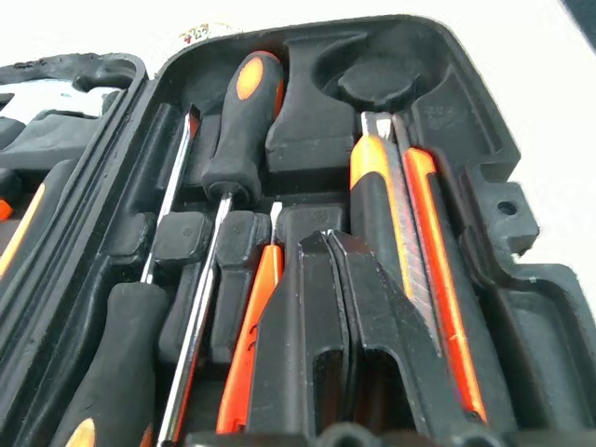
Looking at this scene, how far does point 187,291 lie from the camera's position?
113mm

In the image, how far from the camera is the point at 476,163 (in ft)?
0.372

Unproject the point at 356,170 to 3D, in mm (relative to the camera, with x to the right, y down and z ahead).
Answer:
(20, -19, 127)

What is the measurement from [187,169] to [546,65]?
0.171 metres

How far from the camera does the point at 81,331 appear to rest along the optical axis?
107 mm

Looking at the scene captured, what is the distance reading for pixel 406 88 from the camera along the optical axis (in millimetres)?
153

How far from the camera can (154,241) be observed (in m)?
0.122

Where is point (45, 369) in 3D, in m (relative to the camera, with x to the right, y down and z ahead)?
(-0.068, 0.039, 0.098)

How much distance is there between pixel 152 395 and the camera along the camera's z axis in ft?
0.330

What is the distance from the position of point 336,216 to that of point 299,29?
0.362 feet

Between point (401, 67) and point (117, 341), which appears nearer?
point (117, 341)

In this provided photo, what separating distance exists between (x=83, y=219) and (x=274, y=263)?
0.069 meters

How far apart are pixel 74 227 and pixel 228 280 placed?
0.059 m

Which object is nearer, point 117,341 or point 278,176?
point 117,341

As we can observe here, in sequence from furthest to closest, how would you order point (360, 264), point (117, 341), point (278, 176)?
point (278, 176) > point (117, 341) > point (360, 264)

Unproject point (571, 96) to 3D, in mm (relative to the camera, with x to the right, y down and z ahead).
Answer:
(118, -56, 157)

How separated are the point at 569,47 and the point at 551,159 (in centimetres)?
8.0

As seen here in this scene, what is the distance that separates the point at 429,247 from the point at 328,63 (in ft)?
0.334

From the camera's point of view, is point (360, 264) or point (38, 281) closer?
point (360, 264)

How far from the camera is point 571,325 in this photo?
0.086 m

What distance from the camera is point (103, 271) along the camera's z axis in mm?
119

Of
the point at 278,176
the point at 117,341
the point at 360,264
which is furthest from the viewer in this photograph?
the point at 278,176

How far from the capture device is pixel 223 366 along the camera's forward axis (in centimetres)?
10.2
